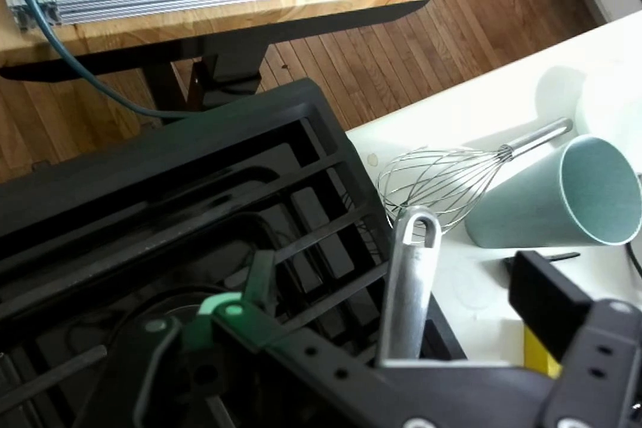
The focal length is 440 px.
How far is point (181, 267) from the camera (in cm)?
35.7
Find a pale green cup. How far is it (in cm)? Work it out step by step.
Pixel: (536, 197)
Opposite edges: (552, 151), (555, 247)
Size in the image = √((555 − 552)² + (247 − 151)²) = 96 px
Physical size ≈ 7.6 cm
Distance = focal length × physical size / size in the image = 440 × 7.6 / 96 = 34.8 cm
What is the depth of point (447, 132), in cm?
46.0
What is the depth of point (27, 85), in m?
1.17
